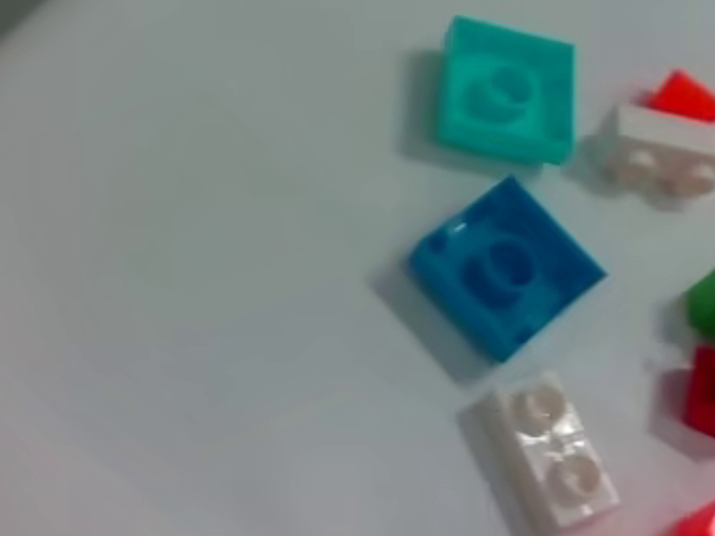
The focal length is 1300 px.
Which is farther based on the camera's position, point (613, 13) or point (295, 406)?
point (613, 13)

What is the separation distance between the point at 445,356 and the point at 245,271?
0.157ft

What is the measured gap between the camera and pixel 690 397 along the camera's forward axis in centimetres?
29.5

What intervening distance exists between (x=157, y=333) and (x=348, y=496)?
0.170ft

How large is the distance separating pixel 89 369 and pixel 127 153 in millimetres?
53

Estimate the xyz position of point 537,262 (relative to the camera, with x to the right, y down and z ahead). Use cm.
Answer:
(4.1, -0.1, 29.6)

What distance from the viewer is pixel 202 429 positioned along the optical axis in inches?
10.55

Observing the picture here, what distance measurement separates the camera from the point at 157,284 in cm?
27.9

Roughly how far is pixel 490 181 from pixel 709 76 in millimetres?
77

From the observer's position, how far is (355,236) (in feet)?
0.977

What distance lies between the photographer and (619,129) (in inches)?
12.34

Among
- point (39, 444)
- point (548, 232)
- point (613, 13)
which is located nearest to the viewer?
point (39, 444)

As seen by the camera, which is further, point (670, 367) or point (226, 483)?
point (670, 367)

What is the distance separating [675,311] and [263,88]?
0.364 feet

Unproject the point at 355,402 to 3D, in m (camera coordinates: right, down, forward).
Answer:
(0.000, 0.028, 0.280)

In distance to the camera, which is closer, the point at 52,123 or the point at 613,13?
the point at 52,123

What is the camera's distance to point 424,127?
12.49 inches

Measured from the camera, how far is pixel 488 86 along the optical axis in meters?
0.313

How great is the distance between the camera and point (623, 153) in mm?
317

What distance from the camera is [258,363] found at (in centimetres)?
27.8

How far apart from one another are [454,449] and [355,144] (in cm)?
7.6

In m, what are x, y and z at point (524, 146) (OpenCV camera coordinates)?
(0.040, -0.029, 0.312)

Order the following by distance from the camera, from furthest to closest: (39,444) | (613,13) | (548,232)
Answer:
(613,13) > (548,232) > (39,444)
